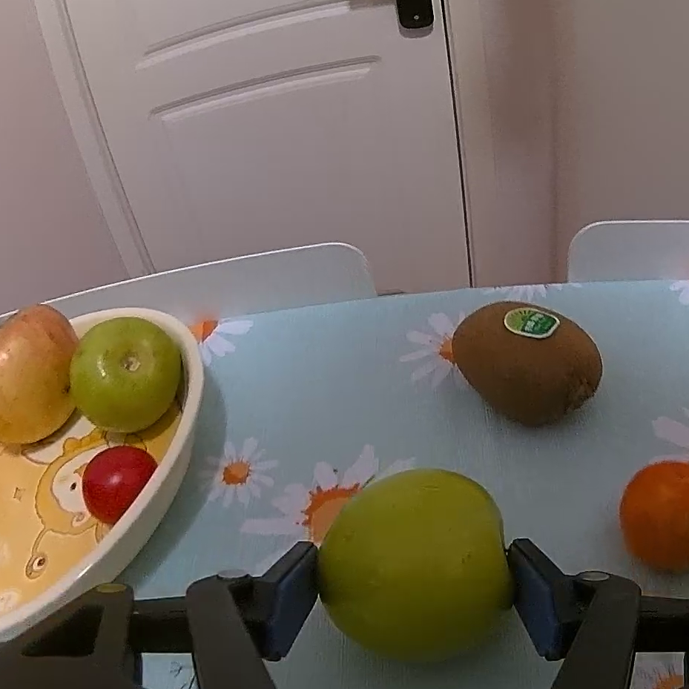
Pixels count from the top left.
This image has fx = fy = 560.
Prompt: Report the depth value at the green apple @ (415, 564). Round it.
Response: Around 13cm

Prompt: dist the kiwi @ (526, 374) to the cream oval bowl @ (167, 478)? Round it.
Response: Around 14cm

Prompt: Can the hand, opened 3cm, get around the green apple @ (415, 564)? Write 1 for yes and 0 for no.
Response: 0

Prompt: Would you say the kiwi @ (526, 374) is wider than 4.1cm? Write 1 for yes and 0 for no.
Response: 1

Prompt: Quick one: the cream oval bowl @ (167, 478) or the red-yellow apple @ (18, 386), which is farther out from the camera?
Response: The red-yellow apple

